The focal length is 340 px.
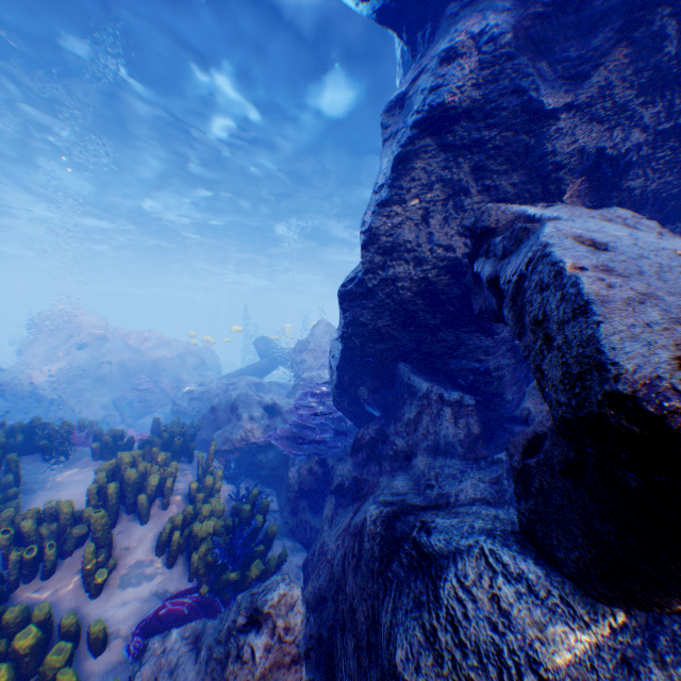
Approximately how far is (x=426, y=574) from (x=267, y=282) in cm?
4875

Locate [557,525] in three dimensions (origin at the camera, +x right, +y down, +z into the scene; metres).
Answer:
(1.00, 0.85, 1.57)

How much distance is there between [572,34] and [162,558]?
7.33 metres

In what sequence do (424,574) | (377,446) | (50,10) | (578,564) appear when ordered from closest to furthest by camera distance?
1. (578,564)
2. (424,574)
3. (377,446)
4. (50,10)

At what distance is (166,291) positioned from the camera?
208 feet

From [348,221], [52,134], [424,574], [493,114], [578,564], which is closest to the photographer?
[578,564]

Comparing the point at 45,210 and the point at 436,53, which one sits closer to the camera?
the point at 436,53

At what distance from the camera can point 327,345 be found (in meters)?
13.0

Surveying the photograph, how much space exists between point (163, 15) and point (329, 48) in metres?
4.52

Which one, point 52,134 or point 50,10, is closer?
point 50,10

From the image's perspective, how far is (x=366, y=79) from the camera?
10.9 m

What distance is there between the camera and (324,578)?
3.50m

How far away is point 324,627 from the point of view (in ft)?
9.48

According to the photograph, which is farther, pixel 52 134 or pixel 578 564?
pixel 52 134

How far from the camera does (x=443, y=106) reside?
3.49 m

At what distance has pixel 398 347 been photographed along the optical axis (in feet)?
15.2

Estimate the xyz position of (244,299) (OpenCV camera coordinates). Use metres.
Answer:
(-19.62, -8.35, 69.38)

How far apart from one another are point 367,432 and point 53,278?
233 ft

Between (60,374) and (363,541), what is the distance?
1739 centimetres

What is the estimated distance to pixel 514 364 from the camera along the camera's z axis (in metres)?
4.47

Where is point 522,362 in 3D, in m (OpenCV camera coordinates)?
(2.43, 0.29, 4.54)

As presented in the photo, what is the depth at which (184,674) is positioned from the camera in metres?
2.73

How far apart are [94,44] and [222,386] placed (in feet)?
37.7
